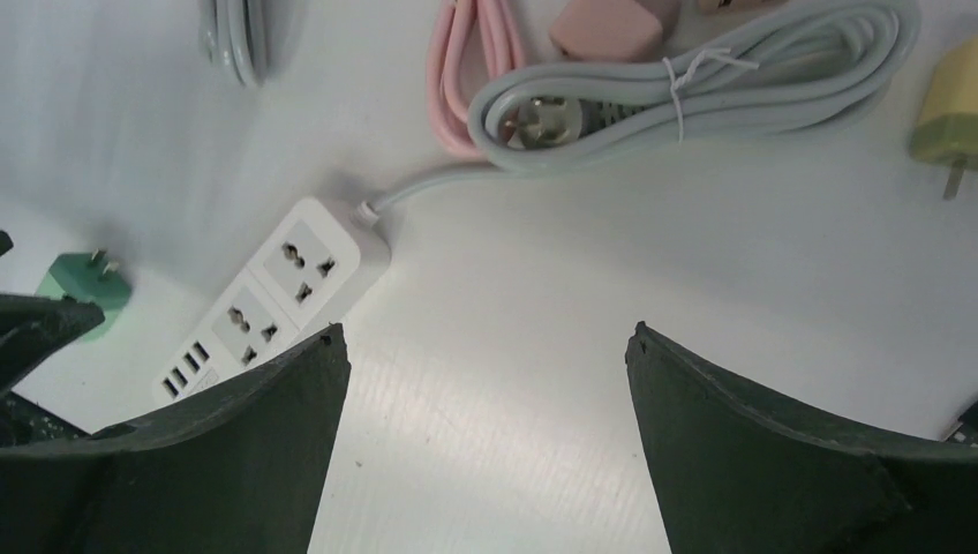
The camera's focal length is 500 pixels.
Q1. To open up space between the gripper and the yellow plug located at <946, 135>, which way should the gripper move sideways?
(a) left
(b) right
A1. (a)

Q2. Is the green plug located at <83, 277> on the right-hand or left-hand side of the white power strip located at <321, 260> in this picture?
(a) left
(b) right
A2. (a)

Q3. In this photo, would you say the yellow plug located at <946, 135> is down or up from the green plug located at <83, 277>?
(a) down
(b) up
A3. (b)

Q4. i need to know: does the green plug located at <83, 277> go farther from the camera or closer to the camera when it's moved to the yellow plug located at <946, 135>?
(a) closer
(b) farther
A4. (a)

Q5. On screen, must the yellow plug located at <946, 135> move down or up to reach the white power strip located at <321, 260>?
(a) down
(b) up
A5. (a)

